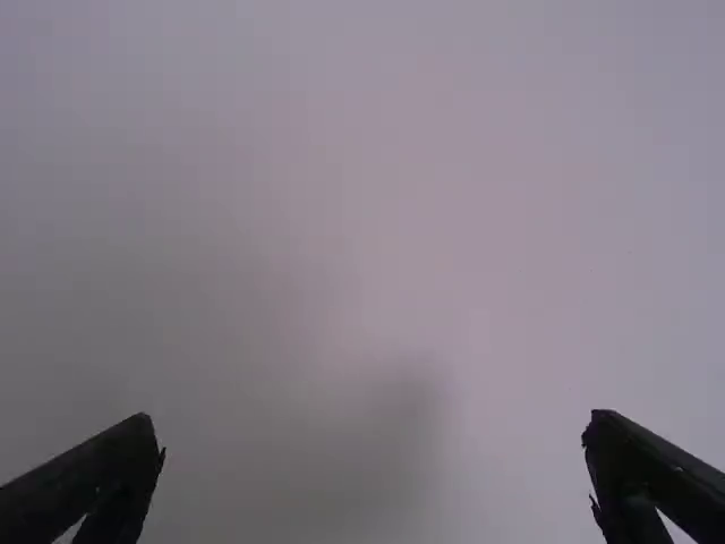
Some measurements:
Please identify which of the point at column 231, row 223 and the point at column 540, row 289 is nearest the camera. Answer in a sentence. From the camera's viewpoint, the closer of the point at column 231, row 223 and the point at column 540, row 289 is the point at column 231, row 223.
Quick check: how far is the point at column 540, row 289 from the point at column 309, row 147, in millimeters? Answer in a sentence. The real-world distance between the point at column 540, row 289 and the point at column 309, row 147 is approximately 96 mm.
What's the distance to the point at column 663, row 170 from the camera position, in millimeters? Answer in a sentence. Measured from the camera, the point at column 663, row 170 is 181 mm away.
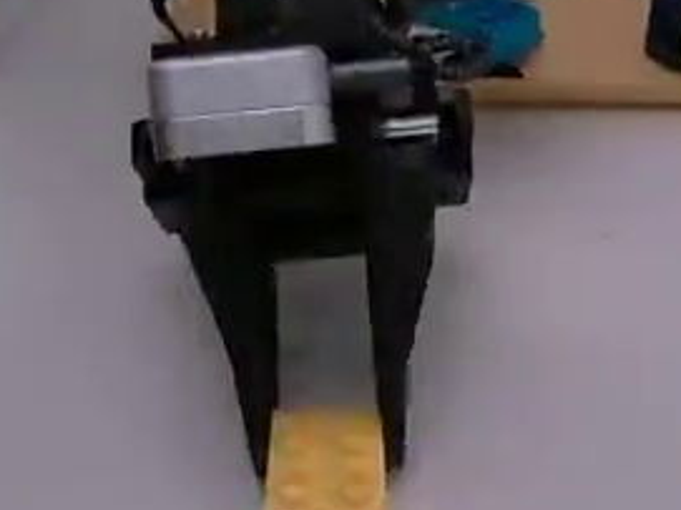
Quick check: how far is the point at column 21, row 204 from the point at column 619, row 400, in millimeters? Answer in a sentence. The real-world distance between the point at column 21, row 204 and the point at column 619, row 400 is approximately 239 mm.
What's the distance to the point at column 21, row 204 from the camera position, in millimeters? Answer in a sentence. Measured from the camera, the point at column 21, row 204 is 396 mm away.
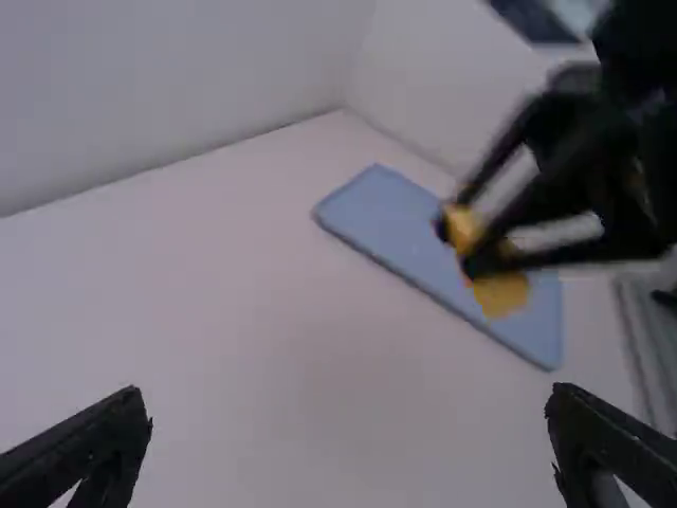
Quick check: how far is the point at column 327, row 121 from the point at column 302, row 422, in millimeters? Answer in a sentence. The real-world distance between the point at column 327, row 121 and the point at column 302, row 422 is approximately 687 mm.
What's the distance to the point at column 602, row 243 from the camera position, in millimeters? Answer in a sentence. Measured from the camera, the point at column 602, row 243 is 164 mm away.
